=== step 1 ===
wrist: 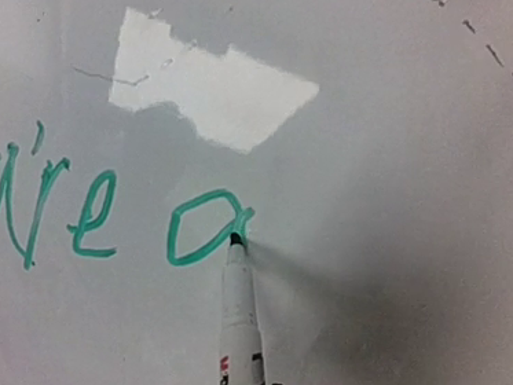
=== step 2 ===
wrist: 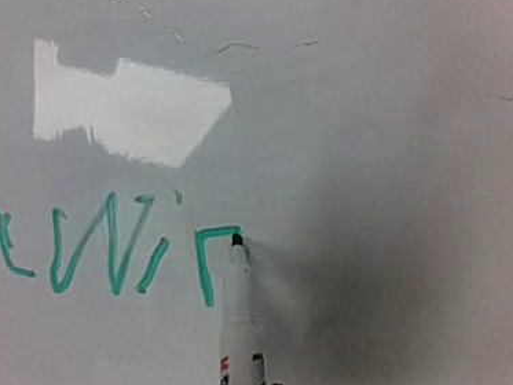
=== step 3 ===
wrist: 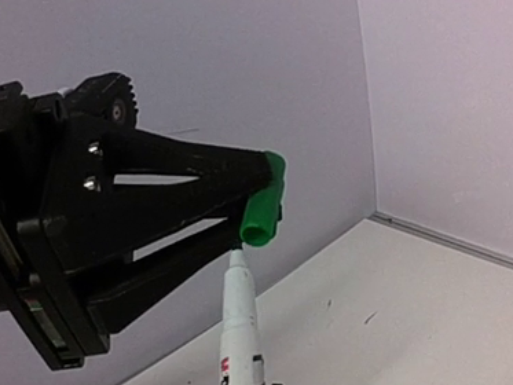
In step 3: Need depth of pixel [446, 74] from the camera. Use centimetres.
It's about 62.7cm away.
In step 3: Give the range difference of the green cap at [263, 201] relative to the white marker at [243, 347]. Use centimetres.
6.8cm farther.
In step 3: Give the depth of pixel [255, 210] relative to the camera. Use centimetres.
About 16.3cm from the camera.
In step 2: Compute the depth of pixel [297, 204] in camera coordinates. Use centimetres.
13.1cm or so.
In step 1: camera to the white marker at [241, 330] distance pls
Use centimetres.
11.1cm.
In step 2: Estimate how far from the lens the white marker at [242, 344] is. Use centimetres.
I'd estimate 10.3cm.
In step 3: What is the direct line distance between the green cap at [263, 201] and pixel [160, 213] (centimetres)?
They're about 3.8cm apart.
